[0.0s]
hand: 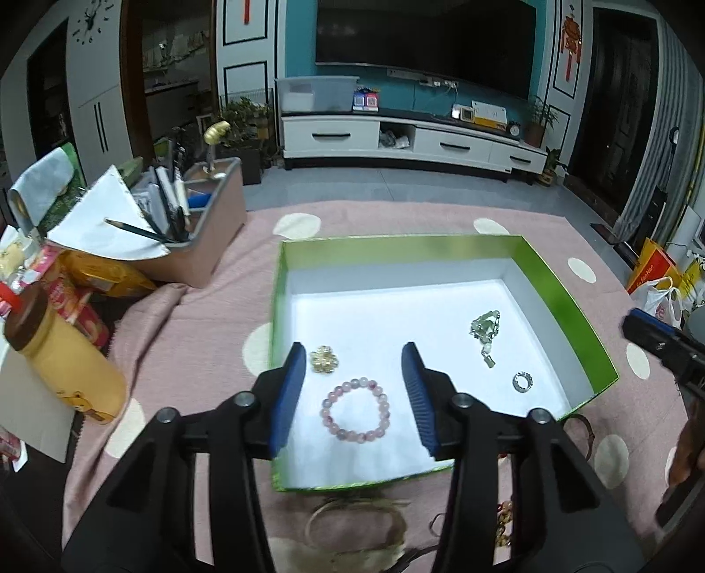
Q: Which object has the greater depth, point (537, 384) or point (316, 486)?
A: point (537, 384)
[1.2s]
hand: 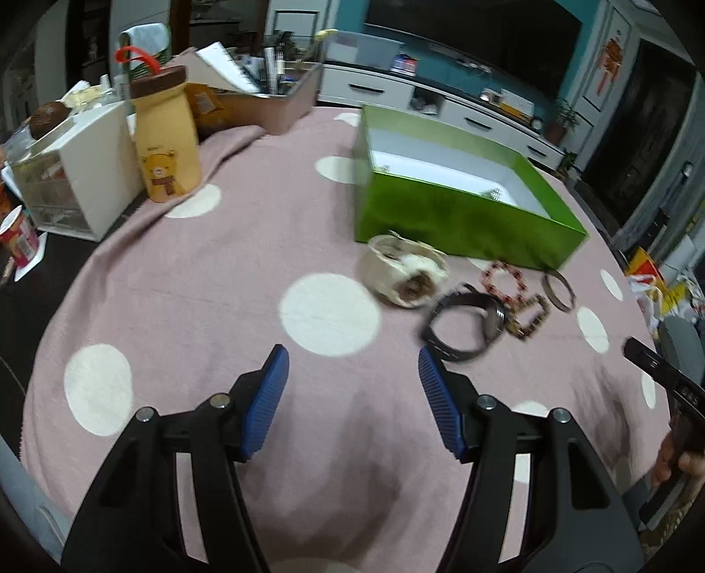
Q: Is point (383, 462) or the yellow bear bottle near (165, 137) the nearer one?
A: point (383, 462)
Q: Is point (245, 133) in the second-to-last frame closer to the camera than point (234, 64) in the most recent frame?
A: nope
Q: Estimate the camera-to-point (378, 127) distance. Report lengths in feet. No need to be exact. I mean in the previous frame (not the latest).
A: about 5 feet
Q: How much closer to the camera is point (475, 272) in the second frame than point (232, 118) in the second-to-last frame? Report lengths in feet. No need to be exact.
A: 4 feet
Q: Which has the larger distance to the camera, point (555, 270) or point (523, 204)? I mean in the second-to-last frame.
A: point (523, 204)
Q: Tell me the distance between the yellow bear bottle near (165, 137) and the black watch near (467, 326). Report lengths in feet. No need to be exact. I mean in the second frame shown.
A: about 1 foot
